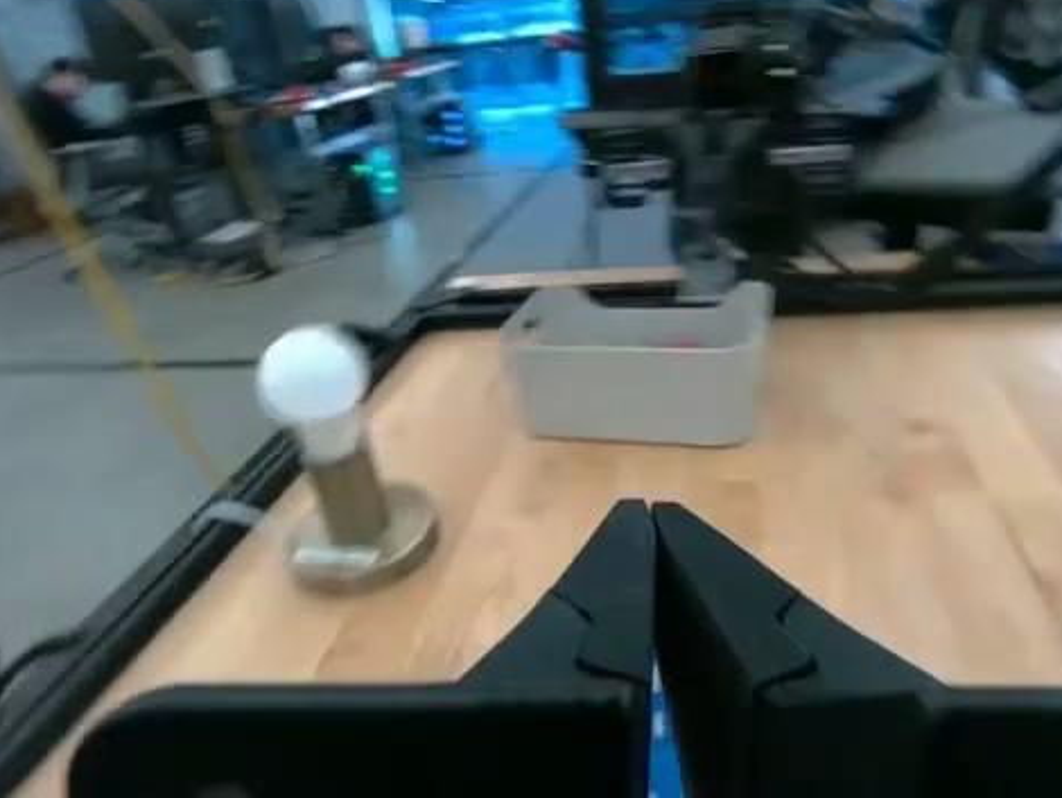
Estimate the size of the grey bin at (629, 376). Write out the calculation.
Actual span ≈ 18.8 cm
Edge pixels: (505, 363), (762, 363)
Span in pixels = 762 − 505 = 257 px
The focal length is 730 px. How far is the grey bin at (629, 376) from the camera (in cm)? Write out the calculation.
Distance = focal length × actual span / span in pixels = 730 × 18.8 / 257 = 53.4 cm
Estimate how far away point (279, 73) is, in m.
4.49
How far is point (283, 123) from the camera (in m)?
4.53
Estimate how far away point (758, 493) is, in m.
0.49
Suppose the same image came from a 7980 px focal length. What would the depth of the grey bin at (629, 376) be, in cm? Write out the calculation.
Distance = focal length × actual span / span in pixels = 7980 × 18.8 / 257 = 583.8 cm
